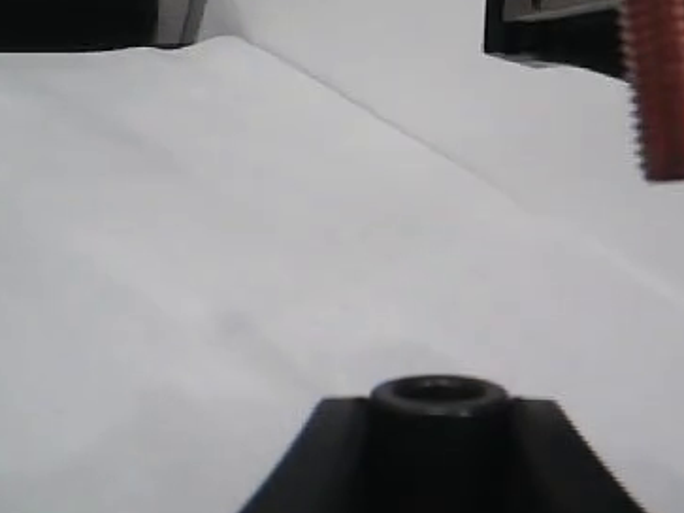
closer to viewer point (490,132) vs point (76,121) = Point (76,121).
point (102,357) depth estimate = 16.0 inches.
closer one (point (643,498), point (598,332)) = Point (643,498).
point (577,370) depth (from camera) = 20.9 inches.
Euclidean distance point (490,132) to point (102,357) = 16.6 inches.
point (76,121) → point (643,498) length = 15.8 inches.
real distance point (560,395) to point (598,332) = 3.8 inches.
